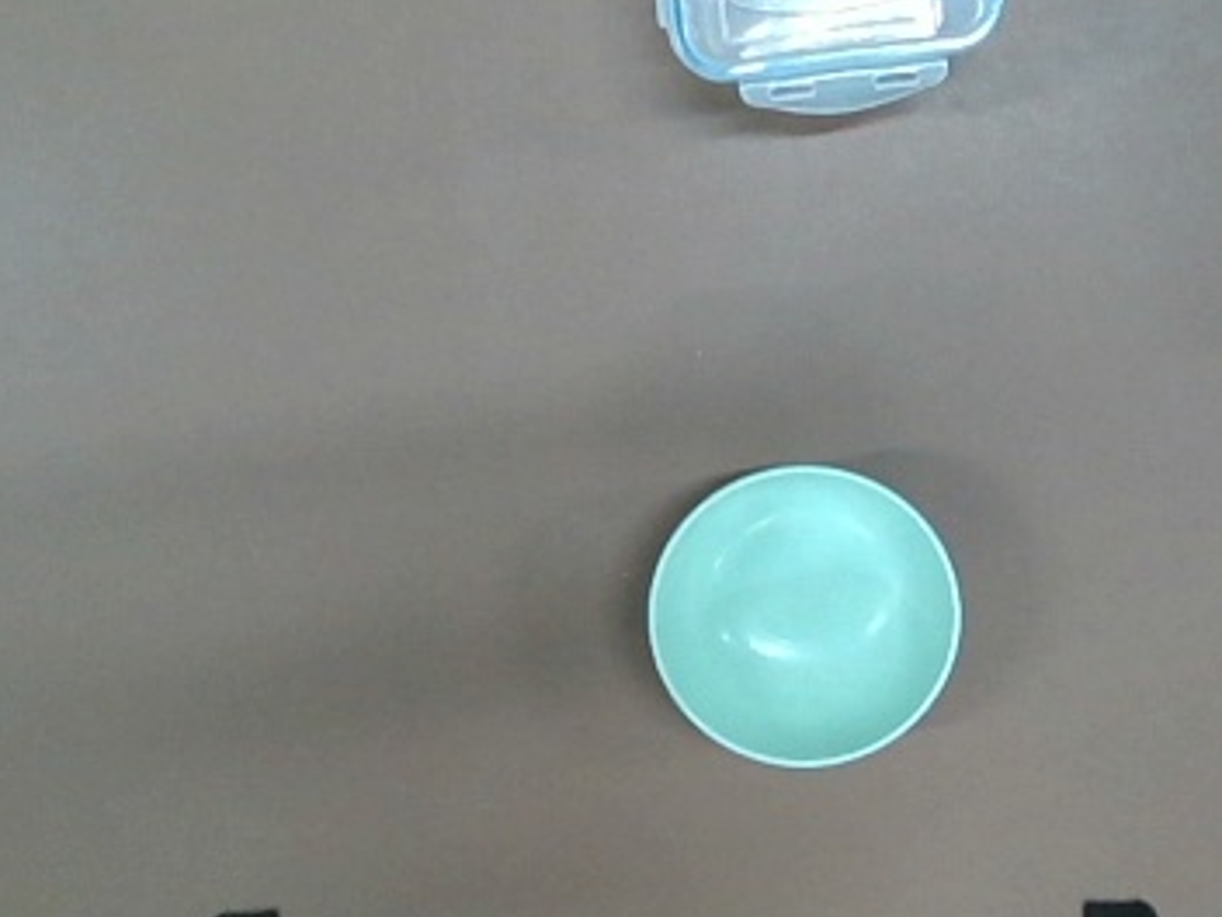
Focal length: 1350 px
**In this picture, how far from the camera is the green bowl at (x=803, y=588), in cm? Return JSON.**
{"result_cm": 62.0}

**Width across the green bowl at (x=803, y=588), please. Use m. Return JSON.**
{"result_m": 0.137}

